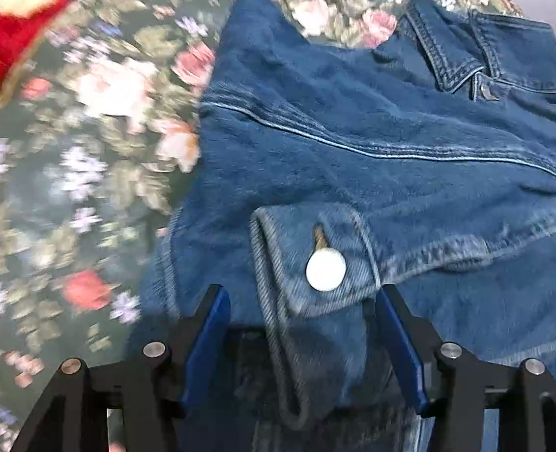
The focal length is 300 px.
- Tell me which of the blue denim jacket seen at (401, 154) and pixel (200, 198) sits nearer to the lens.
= pixel (200, 198)
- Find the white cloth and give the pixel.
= Not found.
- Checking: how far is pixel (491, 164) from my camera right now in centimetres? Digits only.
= 16.6
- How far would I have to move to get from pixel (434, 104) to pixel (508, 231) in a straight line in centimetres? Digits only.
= 11.2
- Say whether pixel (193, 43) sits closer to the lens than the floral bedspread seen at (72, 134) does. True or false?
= False.
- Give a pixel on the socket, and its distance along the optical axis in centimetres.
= Not in the image.
